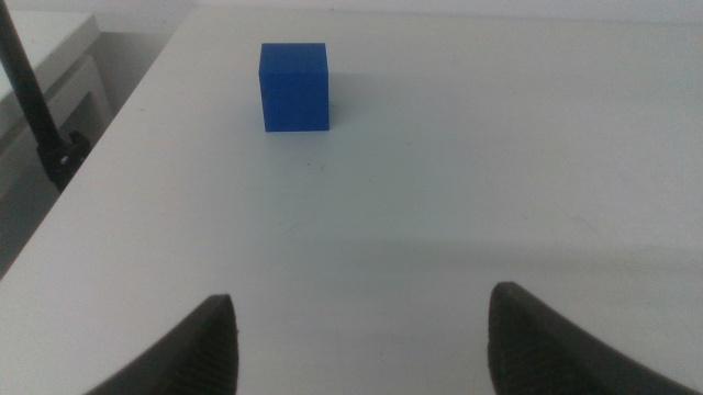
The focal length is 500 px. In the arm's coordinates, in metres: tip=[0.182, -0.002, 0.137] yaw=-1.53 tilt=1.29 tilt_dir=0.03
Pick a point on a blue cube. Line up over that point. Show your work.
Blue cube: pixel (294, 86)
Where the gripper would land: below the image
Gap right in the image ≈ -0.042 m
Gap up in the image ≈ 0.267 m
Image right, in the arm's axes = (cos(yaw), sin(yaw)) = (cos(-1.53), sin(-1.53)) = (0.041, -0.999)
Image up, in the arm's axes = (-sin(yaw), cos(yaw)) = (0.999, 0.041)
Move = gap right * image right + gap up * image up = -0.042 * (0.041, -0.999) + 0.267 * (0.999, 0.041) = (0.265, 0.053) m
Goal = tip + move = (0.182, -0.002) + (0.265, 0.053) = (0.447, 0.051) m
Distance to move = sqrt(0.265^2 + 0.053^2) = 0.270 m
Lined up before the move (within 0.02 m)? 0.270 >= 0.02, so no
